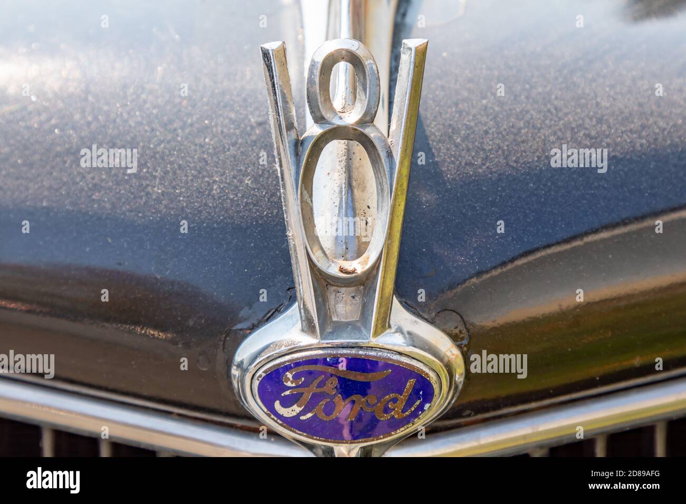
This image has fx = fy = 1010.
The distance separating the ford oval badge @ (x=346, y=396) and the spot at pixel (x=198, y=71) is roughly 5 inches.
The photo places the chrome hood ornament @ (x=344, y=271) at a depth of 12 inches.
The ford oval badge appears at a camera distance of 12 inches.
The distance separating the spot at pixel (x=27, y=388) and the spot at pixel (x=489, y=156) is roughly 7 inches.
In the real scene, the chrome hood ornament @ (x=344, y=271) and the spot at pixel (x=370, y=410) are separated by 2 inches, point to point.
